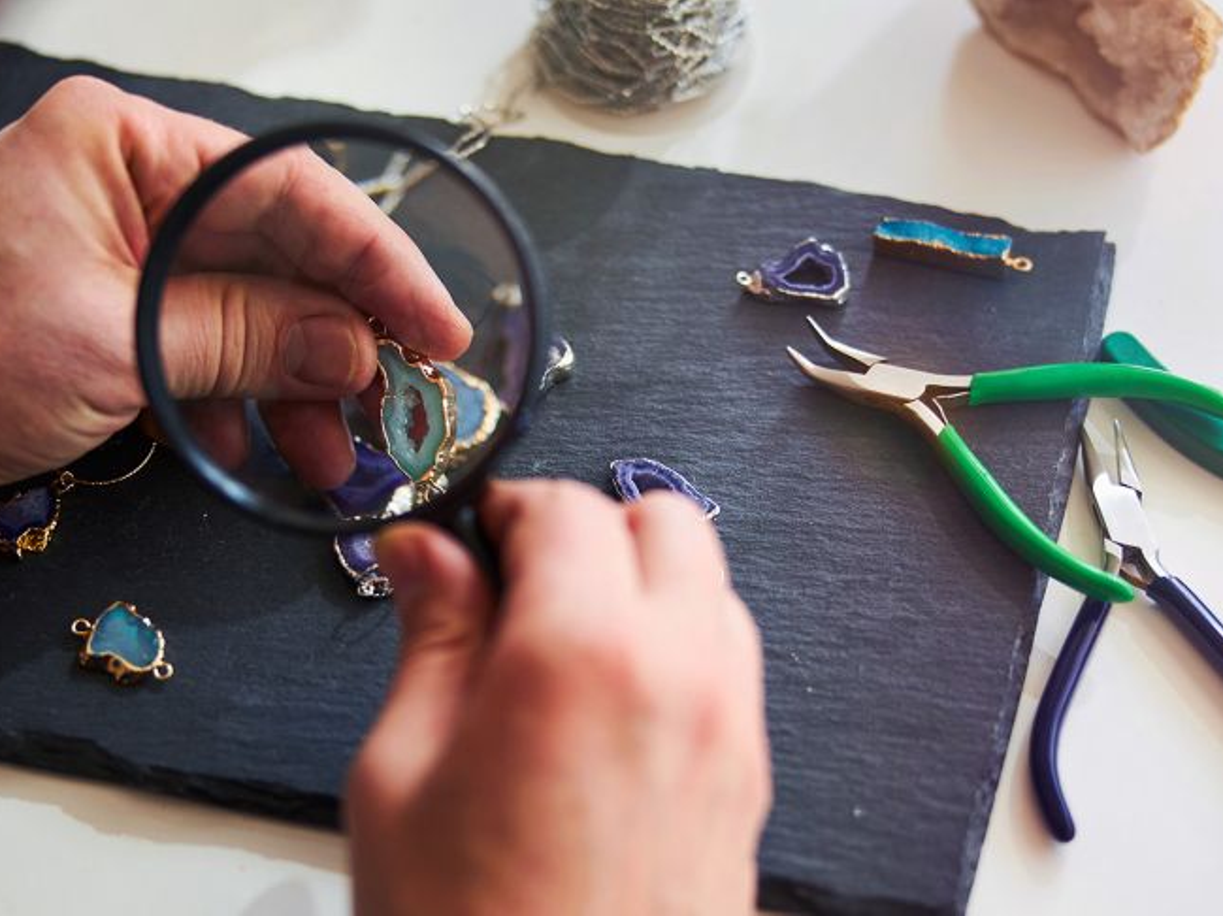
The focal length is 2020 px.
Question: What depth would a depth sensor at the camera report for the magnifying glass?
Answer: 19.5 inches

Question: How far off is the magnifying glass near 407,391 from the blue-handled pliers near 1186,615?
Answer: 7.7 inches

Question: what depth is the green-handled pliers near 1005,389 at
Answer: 20.0 inches

Question: Range to the blue agate pendant near 948,247?
Answer: 21.2 inches

Question: From the camera, how far is the blue-handled pliers near 1186,615?
Answer: 18.9 inches

Question: Has the spot at pixel 8,485 got more than 40 inches of space between it and the camera?
Answer: Nope

Question: How far into the scene is the spot at pixel 1043,63, counting from the camera?
Answer: 23.8 inches

